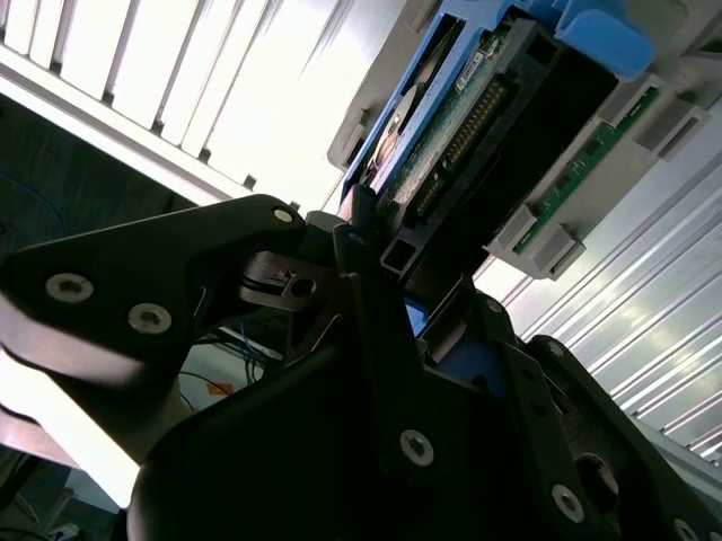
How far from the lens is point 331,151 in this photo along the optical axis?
32.8 cm

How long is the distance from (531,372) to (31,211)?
158.4 centimetres

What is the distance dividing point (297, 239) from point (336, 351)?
1.47 inches

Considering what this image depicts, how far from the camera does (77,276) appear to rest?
0.237 ft

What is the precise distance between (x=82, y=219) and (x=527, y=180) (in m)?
1.462

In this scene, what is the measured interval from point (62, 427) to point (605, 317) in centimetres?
41.4

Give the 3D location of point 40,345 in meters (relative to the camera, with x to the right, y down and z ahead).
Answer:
(-0.048, 0.012, 0.066)

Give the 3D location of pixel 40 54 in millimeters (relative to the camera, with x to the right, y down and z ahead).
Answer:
(-229, -153, 316)

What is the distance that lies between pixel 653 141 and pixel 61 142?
1.358 m

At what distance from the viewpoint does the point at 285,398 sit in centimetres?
7.1

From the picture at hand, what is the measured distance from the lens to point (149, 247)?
85mm

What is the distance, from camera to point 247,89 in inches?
12.58

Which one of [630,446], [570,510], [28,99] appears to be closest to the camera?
[570,510]

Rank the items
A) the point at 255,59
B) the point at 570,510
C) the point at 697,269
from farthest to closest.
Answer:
the point at 697,269 → the point at 255,59 → the point at 570,510

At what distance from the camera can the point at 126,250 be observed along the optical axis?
0.082 m

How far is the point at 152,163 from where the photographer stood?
35.2 cm

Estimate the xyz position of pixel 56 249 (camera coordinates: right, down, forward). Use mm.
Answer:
(-52, -3, 75)

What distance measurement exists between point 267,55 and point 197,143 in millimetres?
87

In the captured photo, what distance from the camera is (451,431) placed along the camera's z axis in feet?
0.254

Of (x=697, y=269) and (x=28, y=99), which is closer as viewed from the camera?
(x=28, y=99)

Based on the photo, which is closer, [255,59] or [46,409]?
[46,409]

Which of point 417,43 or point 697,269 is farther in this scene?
point 697,269

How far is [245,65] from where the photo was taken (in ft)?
1.022
